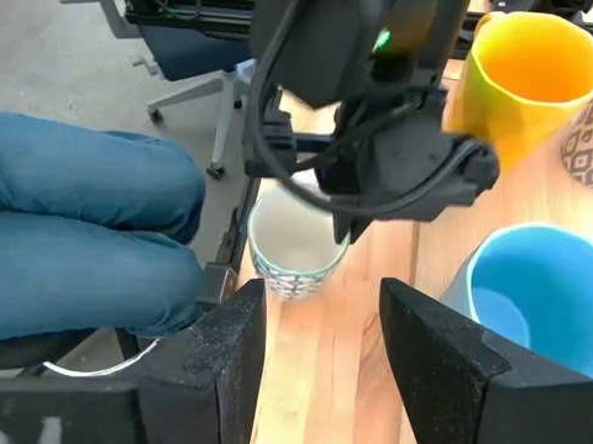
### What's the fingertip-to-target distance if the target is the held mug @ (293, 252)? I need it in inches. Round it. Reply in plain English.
Straight-line range from the fingertips to the held mug @ (293, 252): 9 in.

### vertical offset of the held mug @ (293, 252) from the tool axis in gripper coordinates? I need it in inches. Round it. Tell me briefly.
Go 3 in down.

